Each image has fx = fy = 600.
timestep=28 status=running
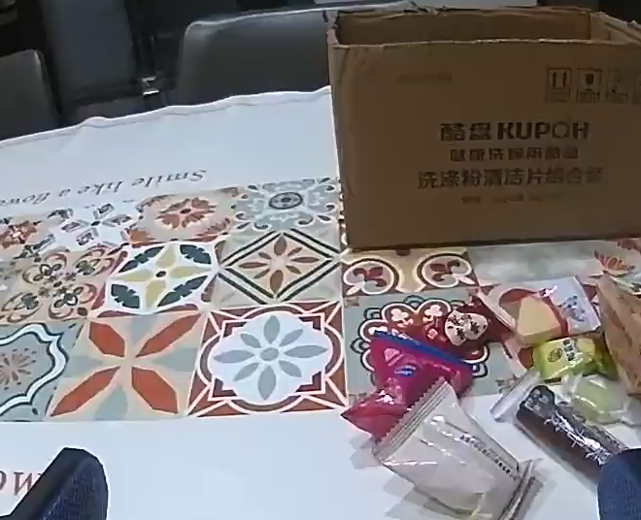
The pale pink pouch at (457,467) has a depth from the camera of 23.2 cm.
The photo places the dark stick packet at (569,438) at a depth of 25.4 cm.
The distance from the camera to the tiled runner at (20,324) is 40.7 cm.
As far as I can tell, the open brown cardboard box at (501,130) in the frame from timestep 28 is 37.2 cm from the camera.
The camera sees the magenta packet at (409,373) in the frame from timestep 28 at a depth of 27.8 cm.
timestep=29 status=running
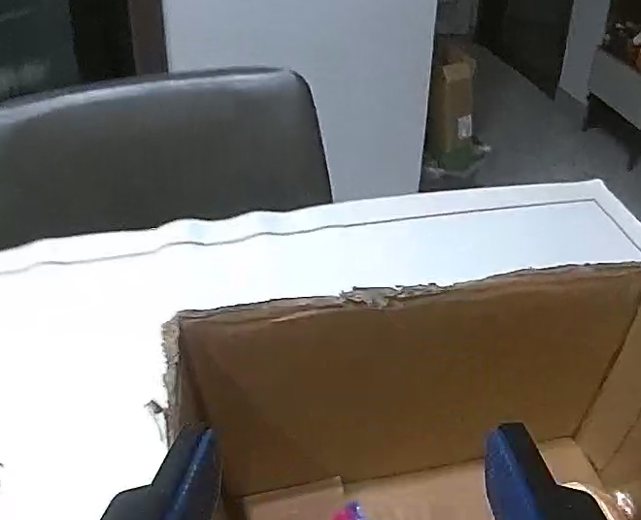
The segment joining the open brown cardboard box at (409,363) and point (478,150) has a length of 144.0 cm.
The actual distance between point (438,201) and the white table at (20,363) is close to 40.8 cm.
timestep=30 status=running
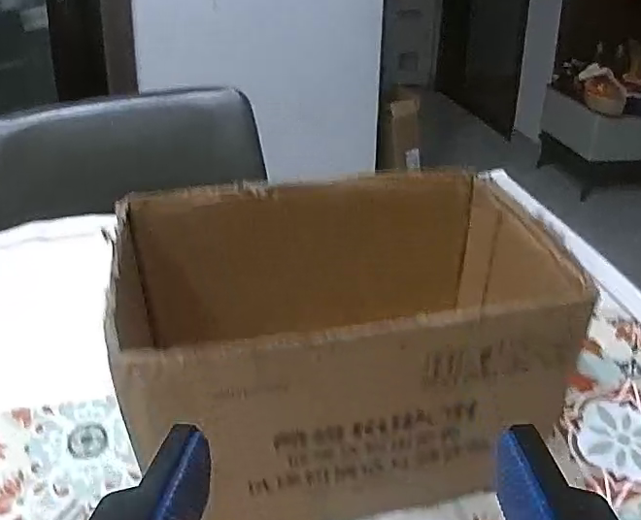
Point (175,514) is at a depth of 9.5 cm.
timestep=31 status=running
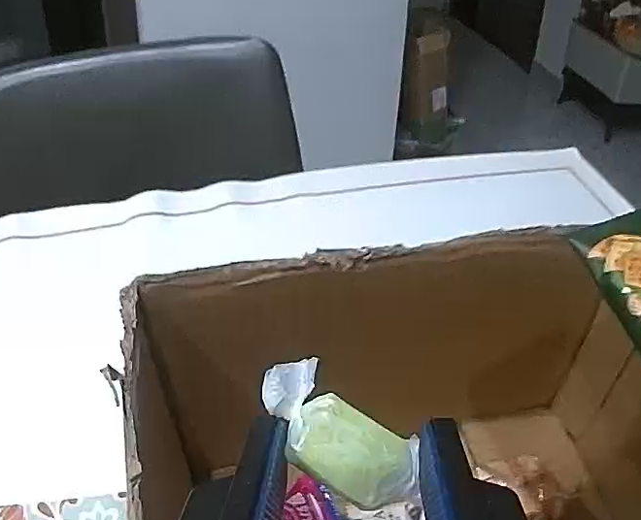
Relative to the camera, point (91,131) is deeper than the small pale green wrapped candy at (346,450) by 41.8 cm.
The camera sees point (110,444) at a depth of 33.5 cm.
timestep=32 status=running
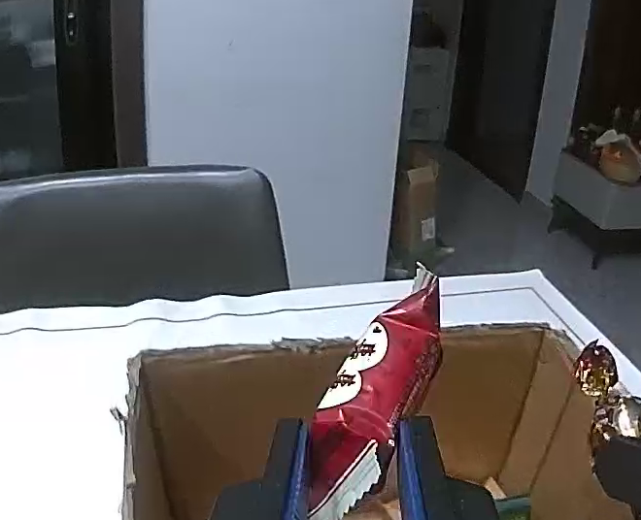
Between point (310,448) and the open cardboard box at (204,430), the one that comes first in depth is point (310,448).
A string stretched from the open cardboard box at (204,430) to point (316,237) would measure 119.5 cm.
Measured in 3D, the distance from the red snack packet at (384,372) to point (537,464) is 26.1 cm.
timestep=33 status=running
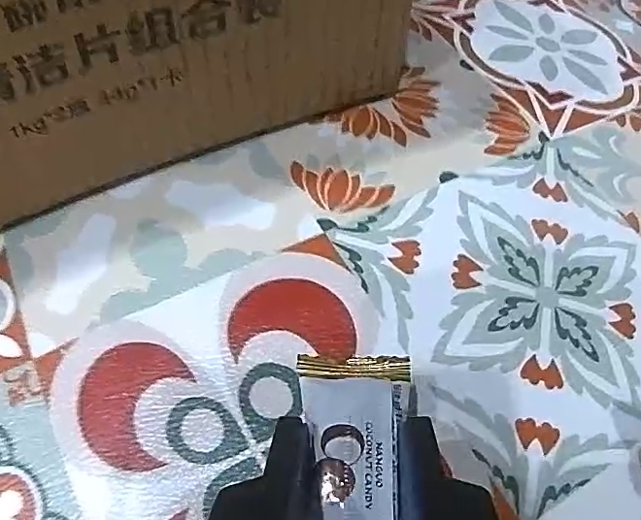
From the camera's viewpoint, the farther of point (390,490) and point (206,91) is point (206,91).
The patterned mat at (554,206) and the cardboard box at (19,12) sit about 16.5 cm from each other.
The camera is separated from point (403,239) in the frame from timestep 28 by 42.5 cm.
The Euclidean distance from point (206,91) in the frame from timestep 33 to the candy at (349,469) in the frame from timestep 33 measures 11.3 cm.
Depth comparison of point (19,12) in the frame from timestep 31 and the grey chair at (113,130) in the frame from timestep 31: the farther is point (19,12) in the frame from timestep 31.
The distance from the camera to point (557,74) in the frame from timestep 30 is 240.2 cm.
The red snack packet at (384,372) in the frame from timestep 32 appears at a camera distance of 12.9 cm.
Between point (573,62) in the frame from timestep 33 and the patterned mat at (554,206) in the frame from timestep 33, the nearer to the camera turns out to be the patterned mat at (554,206) in the frame from timestep 33.
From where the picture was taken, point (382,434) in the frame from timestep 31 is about 12.3 cm away.
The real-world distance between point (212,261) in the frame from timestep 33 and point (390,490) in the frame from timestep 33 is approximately 8.4 cm.
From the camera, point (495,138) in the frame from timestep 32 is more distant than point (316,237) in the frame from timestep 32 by 163.2 cm.
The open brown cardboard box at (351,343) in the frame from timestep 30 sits 24.4 cm from the camera.
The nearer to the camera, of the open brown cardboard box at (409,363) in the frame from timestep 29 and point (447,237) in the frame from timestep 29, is the open brown cardboard box at (409,363) in the frame from timestep 29.
